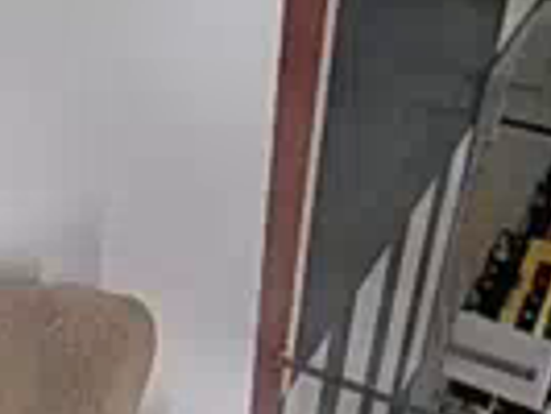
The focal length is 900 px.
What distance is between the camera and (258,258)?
0.73 meters

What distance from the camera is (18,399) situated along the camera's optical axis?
1.274ft

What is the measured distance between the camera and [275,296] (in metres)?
3.56

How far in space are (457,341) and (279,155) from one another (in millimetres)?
4937

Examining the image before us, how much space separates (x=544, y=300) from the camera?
886.7 cm

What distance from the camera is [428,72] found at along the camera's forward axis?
4.85 meters

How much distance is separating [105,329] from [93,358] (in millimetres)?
16

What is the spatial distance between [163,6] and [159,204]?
12.0cm

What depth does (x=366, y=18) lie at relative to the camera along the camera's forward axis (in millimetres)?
3650

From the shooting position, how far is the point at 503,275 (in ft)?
29.23

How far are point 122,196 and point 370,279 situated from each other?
4.54 metres

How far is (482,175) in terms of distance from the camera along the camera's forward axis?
730.7 centimetres

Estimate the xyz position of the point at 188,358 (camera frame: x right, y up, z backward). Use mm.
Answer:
(-64, -110, -646)

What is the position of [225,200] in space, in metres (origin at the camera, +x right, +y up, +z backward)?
(-0.036, 0.004, -0.633)

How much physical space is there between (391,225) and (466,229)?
251.4cm

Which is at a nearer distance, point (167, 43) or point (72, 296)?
point (72, 296)

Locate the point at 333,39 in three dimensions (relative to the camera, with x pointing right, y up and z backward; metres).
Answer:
(0.192, 0.591, -3.326)

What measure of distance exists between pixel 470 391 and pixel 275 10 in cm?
828.1

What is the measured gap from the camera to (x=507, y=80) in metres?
7.07
